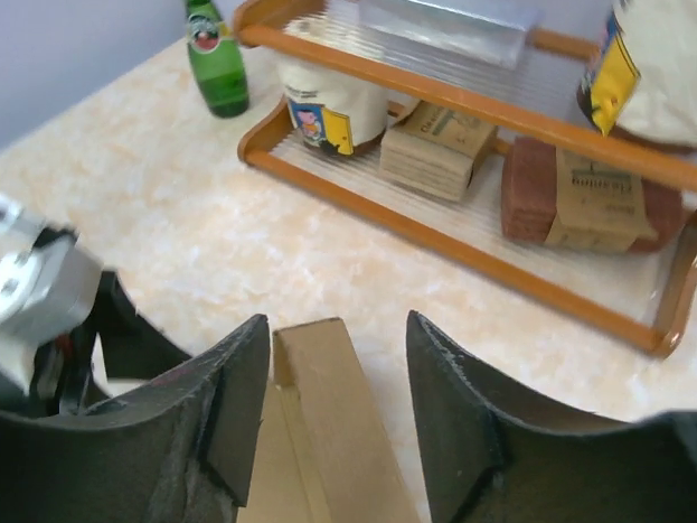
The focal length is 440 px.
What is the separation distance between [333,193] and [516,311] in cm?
22.9

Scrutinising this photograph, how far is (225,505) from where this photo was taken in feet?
0.287

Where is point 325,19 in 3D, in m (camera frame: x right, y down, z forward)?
(-0.025, -0.262, 0.473)

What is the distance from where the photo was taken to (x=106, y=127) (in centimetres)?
62.8

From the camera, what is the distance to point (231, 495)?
92 millimetres

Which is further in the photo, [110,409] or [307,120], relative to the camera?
[307,120]

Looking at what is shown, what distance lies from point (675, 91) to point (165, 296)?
1.519ft

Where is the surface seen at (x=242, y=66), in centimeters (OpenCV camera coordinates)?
(-14.2, -26.1, 58.6)

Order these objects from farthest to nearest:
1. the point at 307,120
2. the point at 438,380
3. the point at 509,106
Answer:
the point at 307,120
the point at 509,106
the point at 438,380

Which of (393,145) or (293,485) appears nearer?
(293,485)

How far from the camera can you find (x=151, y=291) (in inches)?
18.04

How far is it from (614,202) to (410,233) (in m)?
0.190

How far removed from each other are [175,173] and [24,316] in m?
0.392

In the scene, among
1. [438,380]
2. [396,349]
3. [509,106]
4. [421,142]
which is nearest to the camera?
[438,380]

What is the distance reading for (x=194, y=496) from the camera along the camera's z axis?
69mm

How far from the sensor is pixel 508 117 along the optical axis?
13.68 inches

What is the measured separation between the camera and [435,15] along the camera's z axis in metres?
0.398

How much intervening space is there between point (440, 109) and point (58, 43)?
58.5 cm

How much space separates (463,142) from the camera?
460 mm

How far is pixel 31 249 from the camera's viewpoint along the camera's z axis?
0.701 feet

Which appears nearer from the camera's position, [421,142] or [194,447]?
[194,447]

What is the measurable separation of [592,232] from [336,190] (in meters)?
0.262

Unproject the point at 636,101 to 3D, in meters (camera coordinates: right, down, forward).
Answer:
(0.202, -0.113, 0.305)
